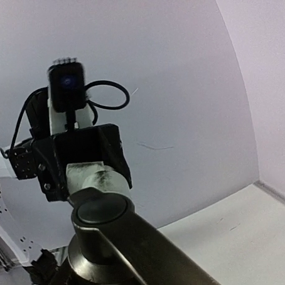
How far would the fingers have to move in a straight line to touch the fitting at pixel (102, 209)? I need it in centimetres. 3.8 centimetres.
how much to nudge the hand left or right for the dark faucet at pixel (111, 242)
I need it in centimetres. Left: 0.3 centimetres.
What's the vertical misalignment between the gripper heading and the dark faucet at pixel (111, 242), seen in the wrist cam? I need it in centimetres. Up: 3.8 centimetres.
